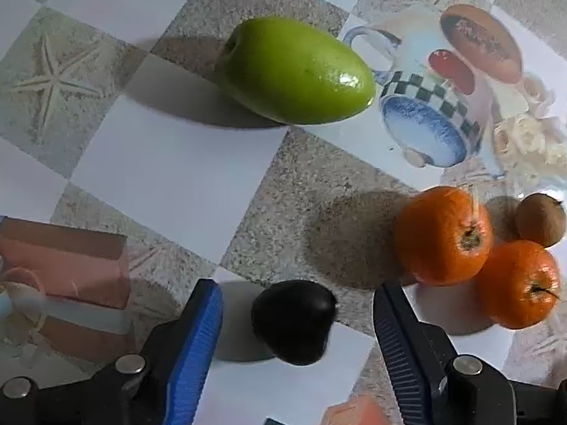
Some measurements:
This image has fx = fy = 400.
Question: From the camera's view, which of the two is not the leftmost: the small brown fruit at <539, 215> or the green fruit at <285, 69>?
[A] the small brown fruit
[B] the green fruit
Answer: [A]

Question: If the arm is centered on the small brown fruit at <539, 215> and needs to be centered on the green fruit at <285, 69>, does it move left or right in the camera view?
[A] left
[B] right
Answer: [A]

